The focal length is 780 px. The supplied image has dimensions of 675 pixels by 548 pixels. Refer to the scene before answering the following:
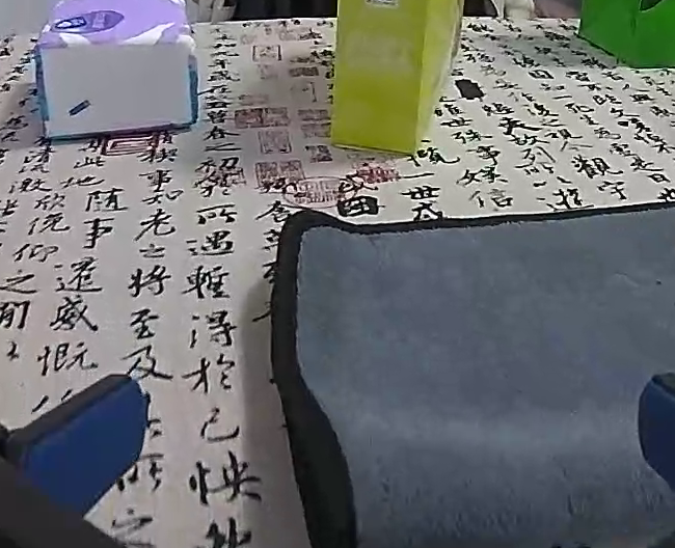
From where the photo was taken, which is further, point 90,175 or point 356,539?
point 90,175

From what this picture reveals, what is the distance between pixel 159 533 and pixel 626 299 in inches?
7.92

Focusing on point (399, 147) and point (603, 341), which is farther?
point (399, 147)

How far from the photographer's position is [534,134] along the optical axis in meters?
0.47

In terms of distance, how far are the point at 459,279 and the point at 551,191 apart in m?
0.11

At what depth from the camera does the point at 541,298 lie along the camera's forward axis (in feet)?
0.99

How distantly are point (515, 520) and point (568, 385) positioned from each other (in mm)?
77

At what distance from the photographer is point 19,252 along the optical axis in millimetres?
344

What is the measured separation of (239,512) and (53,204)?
0.741 ft

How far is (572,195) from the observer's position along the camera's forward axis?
0.40 m

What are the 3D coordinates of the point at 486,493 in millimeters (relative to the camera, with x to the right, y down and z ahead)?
(38, 57, 194)

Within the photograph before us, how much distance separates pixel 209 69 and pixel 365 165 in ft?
0.68

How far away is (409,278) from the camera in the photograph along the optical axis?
31.5 cm

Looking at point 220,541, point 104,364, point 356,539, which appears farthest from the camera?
point 104,364

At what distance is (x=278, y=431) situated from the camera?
25.3 cm

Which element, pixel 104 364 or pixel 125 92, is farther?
pixel 125 92

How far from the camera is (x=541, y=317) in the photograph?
11.57 inches

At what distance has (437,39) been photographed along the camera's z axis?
436mm

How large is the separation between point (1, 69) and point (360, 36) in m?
0.34

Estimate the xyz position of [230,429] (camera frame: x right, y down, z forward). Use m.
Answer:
(-0.036, 0.052, 0.253)

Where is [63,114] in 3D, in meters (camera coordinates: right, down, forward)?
(-0.166, -0.093, 0.441)

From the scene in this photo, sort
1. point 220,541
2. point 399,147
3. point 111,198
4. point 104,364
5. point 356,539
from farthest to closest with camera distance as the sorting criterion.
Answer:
point 399,147
point 111,198
point 104,364
point 220,541
point 356,539

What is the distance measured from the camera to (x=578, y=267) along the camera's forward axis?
0.32 metres
